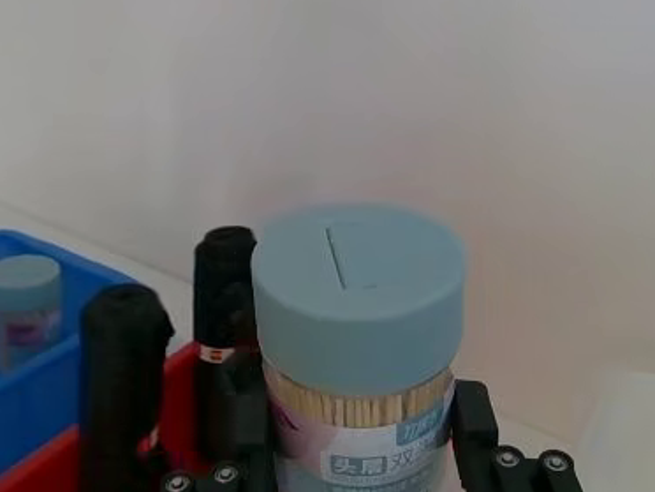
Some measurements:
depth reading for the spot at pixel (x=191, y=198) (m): 0.637
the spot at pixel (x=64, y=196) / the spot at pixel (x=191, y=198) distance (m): 0.175
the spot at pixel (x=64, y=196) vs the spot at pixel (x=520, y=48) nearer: spot at pixel (x=520, y=48)
